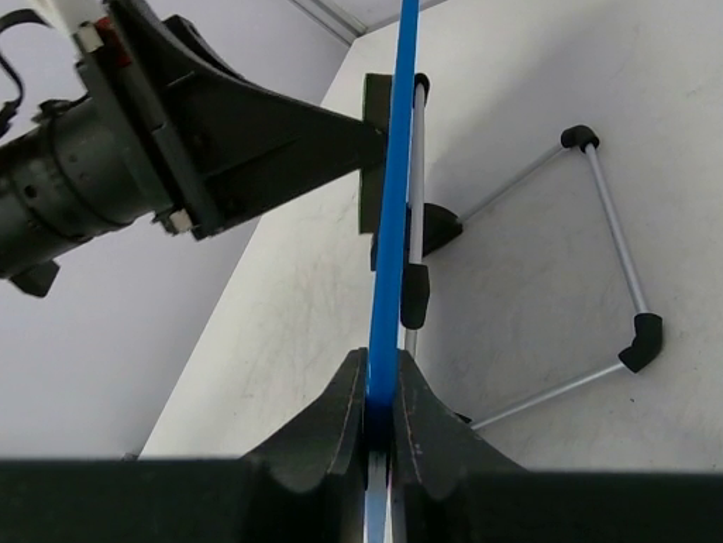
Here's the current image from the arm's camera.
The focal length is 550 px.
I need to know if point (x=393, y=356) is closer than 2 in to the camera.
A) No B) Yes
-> A)
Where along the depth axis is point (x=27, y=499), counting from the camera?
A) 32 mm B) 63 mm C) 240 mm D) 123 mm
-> A)
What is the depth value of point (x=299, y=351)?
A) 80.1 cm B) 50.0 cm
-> B)
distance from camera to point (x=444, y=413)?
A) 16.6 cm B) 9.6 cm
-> B)
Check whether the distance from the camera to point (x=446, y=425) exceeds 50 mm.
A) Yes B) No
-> A)
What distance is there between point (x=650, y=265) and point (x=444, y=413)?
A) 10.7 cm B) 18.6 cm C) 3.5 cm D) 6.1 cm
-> B)
